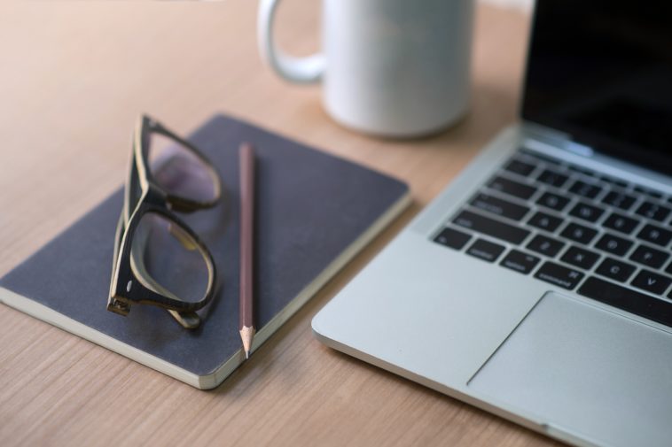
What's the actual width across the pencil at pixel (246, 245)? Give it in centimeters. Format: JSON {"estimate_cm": 0.6}
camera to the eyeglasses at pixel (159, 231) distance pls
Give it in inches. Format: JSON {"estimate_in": 28.5}
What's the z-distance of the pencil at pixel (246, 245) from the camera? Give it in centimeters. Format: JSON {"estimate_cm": 71.3}
